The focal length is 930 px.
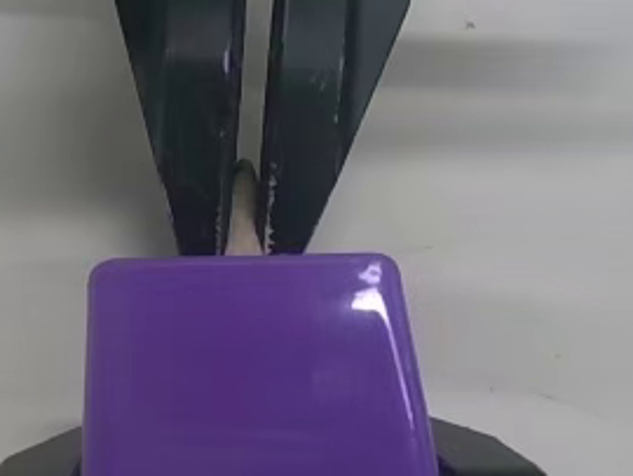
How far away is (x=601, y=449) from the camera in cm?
11.0

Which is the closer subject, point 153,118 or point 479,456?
point 479,456

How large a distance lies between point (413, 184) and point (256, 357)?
0.060m

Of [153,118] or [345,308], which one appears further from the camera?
[153,118]

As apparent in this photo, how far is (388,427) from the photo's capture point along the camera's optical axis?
78 millimetres

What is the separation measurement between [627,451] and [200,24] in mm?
70

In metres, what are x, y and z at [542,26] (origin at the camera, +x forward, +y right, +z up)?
(0.173, 0.038, 0.036)

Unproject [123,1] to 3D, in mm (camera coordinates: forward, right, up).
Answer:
(115, -24, 29)

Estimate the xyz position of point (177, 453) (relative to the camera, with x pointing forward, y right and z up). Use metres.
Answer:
(0.074, -0.011, -0.018)

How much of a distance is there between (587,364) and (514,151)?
39 mm

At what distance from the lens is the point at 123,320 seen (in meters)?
0.083

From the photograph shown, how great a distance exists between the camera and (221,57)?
0.111m

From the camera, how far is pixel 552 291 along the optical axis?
126 mm

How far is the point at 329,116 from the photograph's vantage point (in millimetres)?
112

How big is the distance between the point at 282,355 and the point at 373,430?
0.011 meters

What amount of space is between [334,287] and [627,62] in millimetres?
99

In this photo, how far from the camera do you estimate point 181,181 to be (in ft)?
0.357

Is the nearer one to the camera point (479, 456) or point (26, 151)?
point (479, 456)

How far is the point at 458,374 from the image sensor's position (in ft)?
0.374

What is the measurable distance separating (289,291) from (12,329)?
4.1cm

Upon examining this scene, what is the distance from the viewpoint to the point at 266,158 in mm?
113
